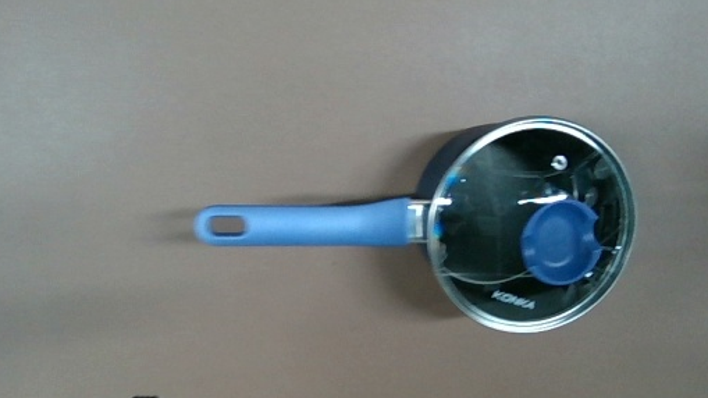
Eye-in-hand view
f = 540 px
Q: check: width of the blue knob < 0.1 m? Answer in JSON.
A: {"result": true}
